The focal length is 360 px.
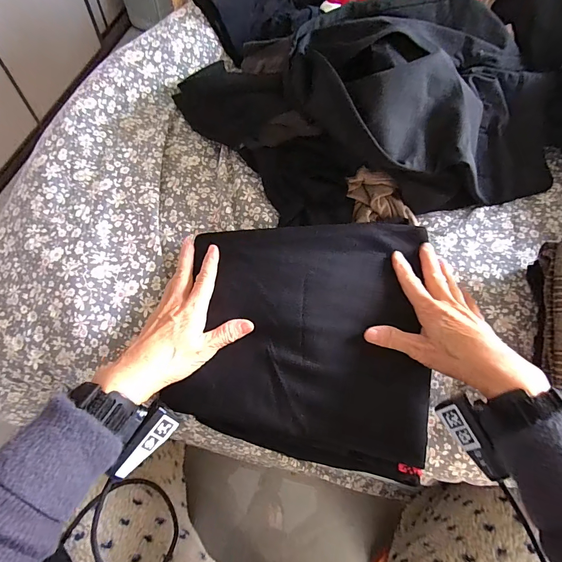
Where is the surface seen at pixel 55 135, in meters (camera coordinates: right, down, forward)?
(-0.299, -0.193, 0.475)

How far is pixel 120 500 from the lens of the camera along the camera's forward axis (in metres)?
0.386

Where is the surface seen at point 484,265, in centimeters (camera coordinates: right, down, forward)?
(25.0, -1.9, 44.0)

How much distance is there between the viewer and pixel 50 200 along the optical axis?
442 mm

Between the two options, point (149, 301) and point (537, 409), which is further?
point (149, 301)

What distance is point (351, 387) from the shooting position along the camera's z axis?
36.0 cm

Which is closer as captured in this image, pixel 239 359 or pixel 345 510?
pixel 239 359

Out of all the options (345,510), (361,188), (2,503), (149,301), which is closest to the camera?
(2,503)

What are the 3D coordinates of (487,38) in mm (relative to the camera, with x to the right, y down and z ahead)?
(271, -319, 470)

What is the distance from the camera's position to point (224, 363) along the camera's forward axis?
14.48 inches

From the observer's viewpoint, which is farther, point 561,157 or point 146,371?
point 561,157

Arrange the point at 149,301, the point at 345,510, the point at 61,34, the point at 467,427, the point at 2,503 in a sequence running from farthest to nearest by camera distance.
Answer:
the point at 61,34 → the point at 345,510 → the point at 149,301 → the point at 467,427 → the point at 2,503

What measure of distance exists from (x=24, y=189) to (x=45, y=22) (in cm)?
134.3

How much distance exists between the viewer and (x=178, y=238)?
447 millimetres

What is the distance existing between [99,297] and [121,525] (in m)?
0.243

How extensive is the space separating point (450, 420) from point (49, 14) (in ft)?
5.975

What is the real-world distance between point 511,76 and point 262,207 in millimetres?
371

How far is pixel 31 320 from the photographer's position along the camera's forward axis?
1.318ft

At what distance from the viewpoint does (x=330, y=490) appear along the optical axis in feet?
2.598

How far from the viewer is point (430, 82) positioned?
385 mm

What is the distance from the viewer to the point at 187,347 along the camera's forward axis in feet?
1.131

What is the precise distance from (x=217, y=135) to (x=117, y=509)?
0.477 meters

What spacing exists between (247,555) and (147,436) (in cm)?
59.1
